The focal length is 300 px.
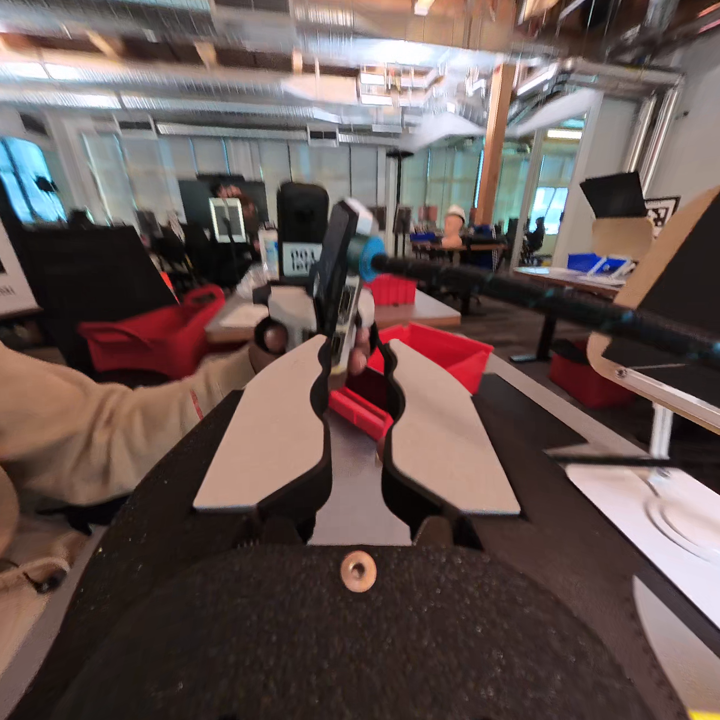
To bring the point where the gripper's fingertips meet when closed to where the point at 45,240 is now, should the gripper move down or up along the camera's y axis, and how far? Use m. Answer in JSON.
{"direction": "up", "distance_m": 0.342}

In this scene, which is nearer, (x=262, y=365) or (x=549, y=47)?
(x=262, y=365)

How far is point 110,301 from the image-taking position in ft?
3.281

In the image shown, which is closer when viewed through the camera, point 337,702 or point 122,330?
point 337,702

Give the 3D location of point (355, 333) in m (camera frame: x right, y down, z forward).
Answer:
(-0.003, -0.019, 0.214)

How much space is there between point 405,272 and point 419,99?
647.7 cm

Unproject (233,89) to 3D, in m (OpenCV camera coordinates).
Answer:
(-1.888, -4.043, 4.520)

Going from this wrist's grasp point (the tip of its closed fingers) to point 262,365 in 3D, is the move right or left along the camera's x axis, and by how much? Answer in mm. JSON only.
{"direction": "left", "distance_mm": 93}

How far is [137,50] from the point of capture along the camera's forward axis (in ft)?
13.890

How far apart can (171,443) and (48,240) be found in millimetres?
1005

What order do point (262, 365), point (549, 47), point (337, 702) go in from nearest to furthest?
point (337, 702) → point (262, 365) → point (549, 47)

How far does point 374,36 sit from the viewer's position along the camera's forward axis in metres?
2.877

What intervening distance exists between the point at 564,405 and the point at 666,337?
60.9cm

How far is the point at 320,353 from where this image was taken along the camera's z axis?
0.373 ft

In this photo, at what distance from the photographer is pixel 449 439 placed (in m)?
0.079

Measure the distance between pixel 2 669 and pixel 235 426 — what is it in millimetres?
368

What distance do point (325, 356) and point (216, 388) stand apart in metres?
0.266

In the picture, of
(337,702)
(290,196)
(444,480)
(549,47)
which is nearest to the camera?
(337,702)

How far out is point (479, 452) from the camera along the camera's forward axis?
0.249 feet

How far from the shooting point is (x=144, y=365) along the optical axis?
826 mm

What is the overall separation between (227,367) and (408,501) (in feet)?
1.052

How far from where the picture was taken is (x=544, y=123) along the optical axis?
467.0cm

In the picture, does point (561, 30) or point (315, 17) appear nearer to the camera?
point (315, 17)

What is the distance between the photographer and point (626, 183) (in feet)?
4.855

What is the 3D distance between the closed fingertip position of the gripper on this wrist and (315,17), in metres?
4.012

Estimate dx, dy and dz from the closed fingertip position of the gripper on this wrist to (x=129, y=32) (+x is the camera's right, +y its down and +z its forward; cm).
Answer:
(-205.9, -291.6, 255.2)

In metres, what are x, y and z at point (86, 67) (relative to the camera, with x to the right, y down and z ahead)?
(-3.588, -3.839, 3.967)
